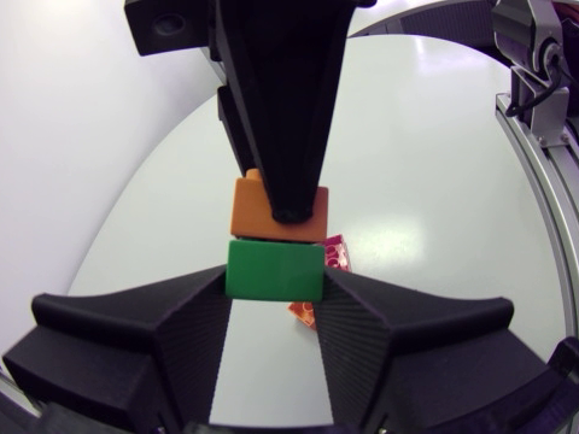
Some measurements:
> Which one is more distant from the lens: the spot at 235,406 or the green brick at 273,268? Answer in a sentence.
The spot at 235,406 is farther.
> Of the spot at 163,95 and the spot at 148,27, which one is farther from the camera? Answer in a sentence.
The spot at 163,95, it's more distant.
> How far back from the lens is the orange brick at 255,216? Answer in a sentence.
It's about 9.1 centimeters away.
> From the viewpoint of this shot, is the spot at 401,113 under 20 centimeters away?
no
> How far would I have to move to get from the orange brick at 255,216 to the green brick at 273,268 in a straight line? Tell me briefly.
Somewhere around 1.9 centimeters.
> Report the depth value at the spot at 52,64. Tell me briefly.
43.6 centimeters, roughly.
> I want to know how far the spot at 163,95 is from the spot at 245,418. Tell me briefly.
~96.9 centimeters
